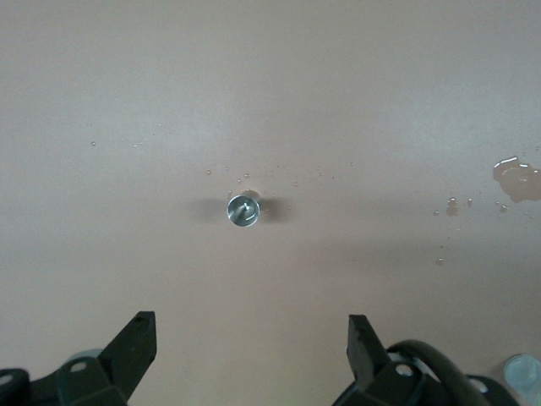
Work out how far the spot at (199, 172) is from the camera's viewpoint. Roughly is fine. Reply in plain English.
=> Depth: 590mm.
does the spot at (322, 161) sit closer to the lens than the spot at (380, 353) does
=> no
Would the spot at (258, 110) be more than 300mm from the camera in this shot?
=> yes
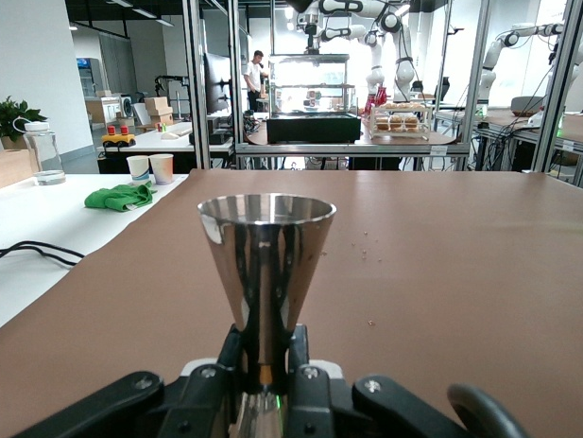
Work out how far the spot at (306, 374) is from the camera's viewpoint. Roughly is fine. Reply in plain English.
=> Depth: 118mm.
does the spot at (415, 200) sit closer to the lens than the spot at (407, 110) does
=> yes
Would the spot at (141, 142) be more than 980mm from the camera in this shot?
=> yes
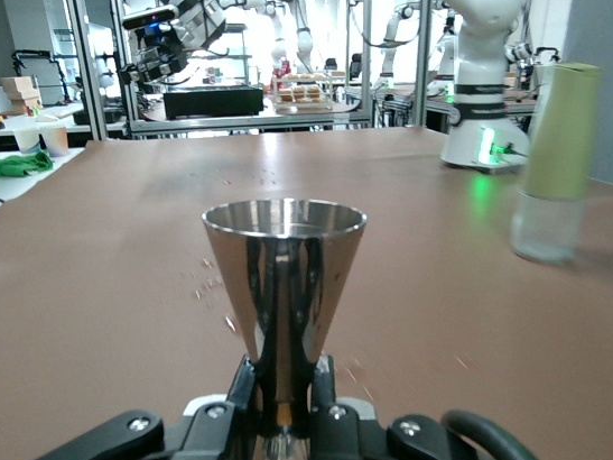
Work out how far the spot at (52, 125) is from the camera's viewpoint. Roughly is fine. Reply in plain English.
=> Depth: 1367mm.
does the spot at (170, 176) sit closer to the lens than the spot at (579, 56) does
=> yes
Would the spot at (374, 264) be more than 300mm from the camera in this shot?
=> yes
